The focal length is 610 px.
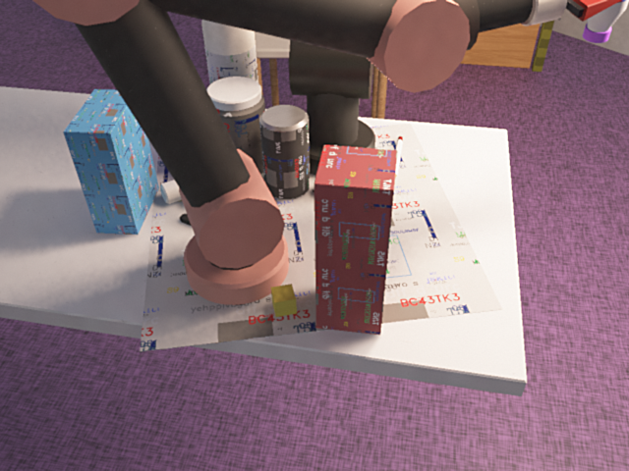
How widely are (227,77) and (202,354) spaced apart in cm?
81.4

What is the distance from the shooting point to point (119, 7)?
0.474 metres

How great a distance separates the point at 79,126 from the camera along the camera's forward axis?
28.72 inches

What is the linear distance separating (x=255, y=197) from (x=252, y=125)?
0.240 metres

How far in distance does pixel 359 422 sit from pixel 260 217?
846 millimetres

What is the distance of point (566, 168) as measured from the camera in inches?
82.20

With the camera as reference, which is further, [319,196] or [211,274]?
[211,274]

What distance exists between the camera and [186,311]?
0.719 metres

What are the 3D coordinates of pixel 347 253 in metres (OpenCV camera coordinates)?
(0.033, 0.018, 0.613)

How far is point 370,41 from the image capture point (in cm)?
60.8

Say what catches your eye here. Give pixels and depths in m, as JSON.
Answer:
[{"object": "box", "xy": [112, 163], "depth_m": 0.746}, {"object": "block", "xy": [284, 300], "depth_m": 0.696}, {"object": "can", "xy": [285, 151], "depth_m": 0.816}]

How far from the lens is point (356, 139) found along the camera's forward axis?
929 millimetres

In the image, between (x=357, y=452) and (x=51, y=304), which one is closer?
(x=51, y=304)

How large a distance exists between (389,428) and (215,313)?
775 mm

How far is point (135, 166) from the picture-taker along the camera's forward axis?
80.0cm

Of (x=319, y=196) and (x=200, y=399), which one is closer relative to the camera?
(x=319, y=196)

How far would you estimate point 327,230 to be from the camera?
1.955ft

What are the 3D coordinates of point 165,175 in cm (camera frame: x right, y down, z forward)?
(-22.8, -9.2, 92.7)
